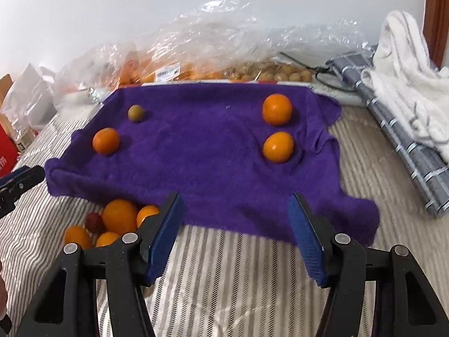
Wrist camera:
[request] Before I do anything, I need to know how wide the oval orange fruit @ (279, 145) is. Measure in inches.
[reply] The breadth of the oval orange fruit @ (279, 145) is about 1.2 inches.
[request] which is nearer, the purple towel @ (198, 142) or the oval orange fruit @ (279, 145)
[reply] Of the purple towel @ (198, 142) and the oval orange fruit @ (279, 145), the lower depth value goes to the oval orange fruit.
